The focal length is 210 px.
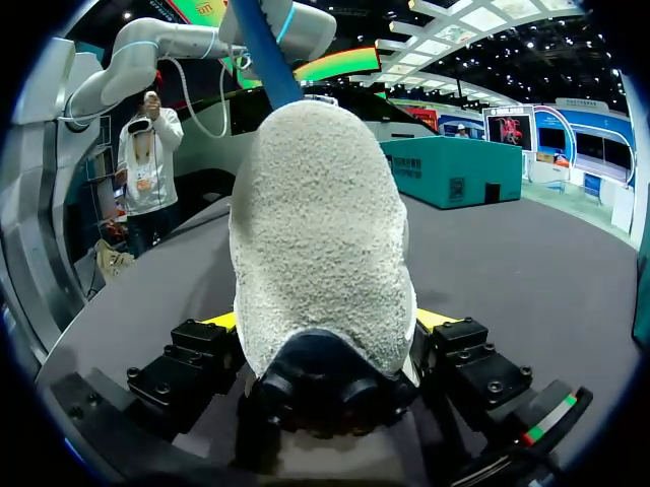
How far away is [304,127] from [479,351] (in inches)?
4.22

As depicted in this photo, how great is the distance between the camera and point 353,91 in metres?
2.284

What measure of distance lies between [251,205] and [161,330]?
0.169 meters

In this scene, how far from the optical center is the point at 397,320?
69mm

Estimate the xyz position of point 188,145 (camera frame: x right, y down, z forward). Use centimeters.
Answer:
(-179.9, -112.1, 214.8)

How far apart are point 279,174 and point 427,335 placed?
0.087 metres

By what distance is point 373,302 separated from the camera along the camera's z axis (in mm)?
67

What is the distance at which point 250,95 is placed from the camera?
2130 millimetres

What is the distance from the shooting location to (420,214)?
359mm

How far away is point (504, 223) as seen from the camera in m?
0.271

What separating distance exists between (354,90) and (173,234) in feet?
8.771

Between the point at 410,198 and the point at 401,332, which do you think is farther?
the point at 410,198

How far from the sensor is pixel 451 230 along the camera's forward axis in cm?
27.6

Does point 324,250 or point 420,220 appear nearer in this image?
point 324,250

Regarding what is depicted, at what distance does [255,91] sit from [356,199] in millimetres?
2836

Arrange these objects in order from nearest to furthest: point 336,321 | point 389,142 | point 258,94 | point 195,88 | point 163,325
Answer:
1. point 336,321
2. point 163,325
3. point 389,142
4. point 258,94
5. point 195,88

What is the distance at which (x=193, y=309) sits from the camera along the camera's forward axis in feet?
0.546

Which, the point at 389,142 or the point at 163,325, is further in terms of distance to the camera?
the point at 389,142

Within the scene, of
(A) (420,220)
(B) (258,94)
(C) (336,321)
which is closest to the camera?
(C) (336,321)

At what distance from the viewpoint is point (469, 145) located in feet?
1.074

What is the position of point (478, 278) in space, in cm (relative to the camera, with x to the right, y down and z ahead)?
(14.1, 4.3, 16.5)

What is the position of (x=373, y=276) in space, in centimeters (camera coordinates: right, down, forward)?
(1.4, 1.4, 6.8)

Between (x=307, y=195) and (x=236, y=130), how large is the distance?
2.729 m
